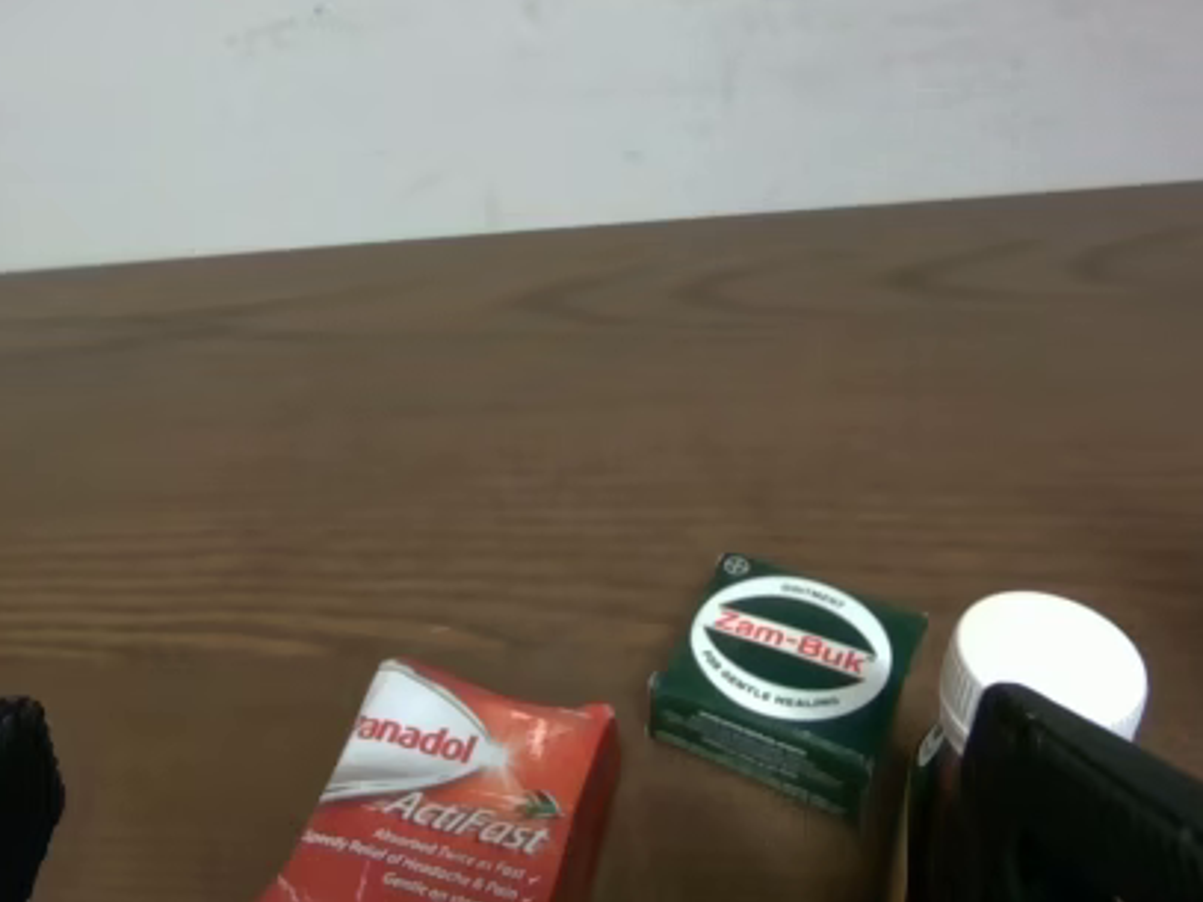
Q1. In terms of the image's left and right, which way does the red Panadol packet go to reach the green Zam-Buk box @ (x=778, y=684)? Answer in JSON.
A1. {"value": "right"}

Q2. Hey, quick question: would the green Zam-Buk box @ (x=778, y=684) be narrow enough for the gripper if the fingers open to 12 cm? Answer in JSON.
A2. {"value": true}

Q3. The red Panadol packet won't move. To reach it, does the green Zam-Buk box @ (x=778, y=684) go up or down in the image? Answer in JSON.
A3. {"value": "down"}

